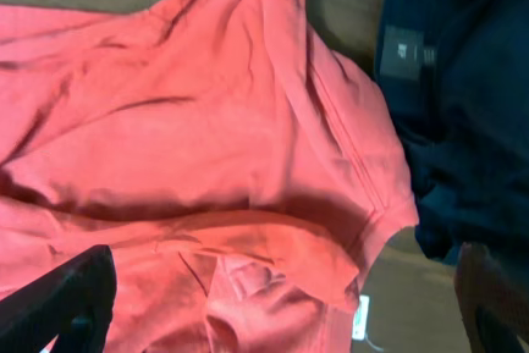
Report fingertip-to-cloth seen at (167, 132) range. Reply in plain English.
The cloth seen at (167, 132) sits 9.6 inches from the gripper's fingertips.

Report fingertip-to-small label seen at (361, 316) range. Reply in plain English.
The small label seen at (361, 316) sits 9.6 inches from the gripper's fingertips.

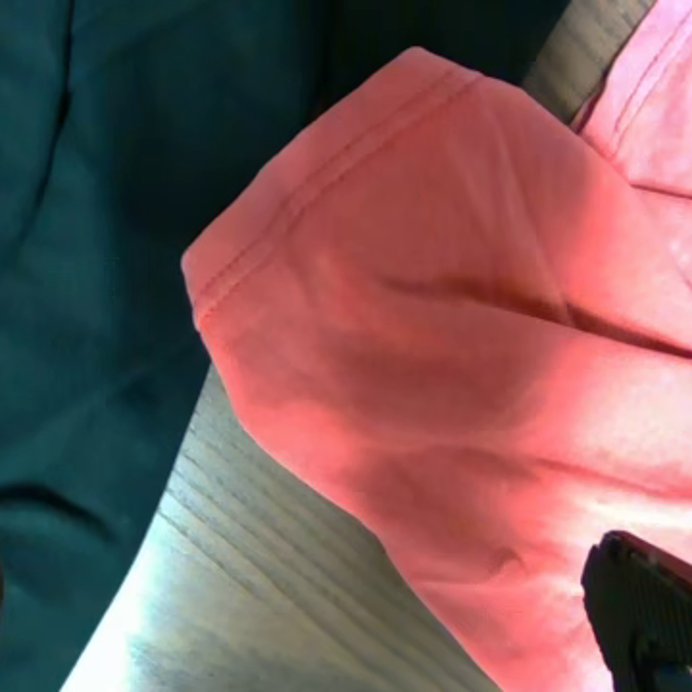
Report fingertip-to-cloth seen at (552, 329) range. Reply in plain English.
The cloth seen at (552, 329) sits 6.8 inches from the gripper's fingertips.

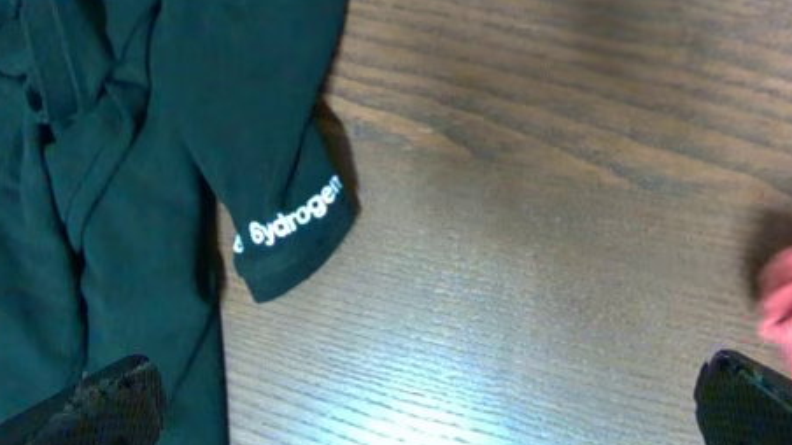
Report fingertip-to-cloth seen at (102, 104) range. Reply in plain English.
The cloth seen at (102, 104) sits 9.8 inches from the gripper's fingertips.

